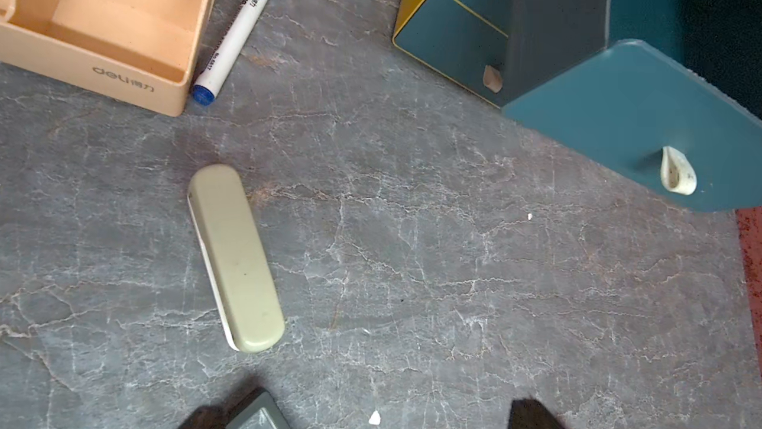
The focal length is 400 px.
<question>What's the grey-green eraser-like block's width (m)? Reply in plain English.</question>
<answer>The grey-green eraser-like block is approximately 0.03 m in width.</answer>
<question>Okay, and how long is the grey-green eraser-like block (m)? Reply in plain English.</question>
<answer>Judging from the image, the grey-green eraser-like block is about 0.10 m long.</answer>
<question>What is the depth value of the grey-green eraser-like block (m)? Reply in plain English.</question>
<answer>The depth of the grey-green eraser-like block is 0.23 m.</answer>
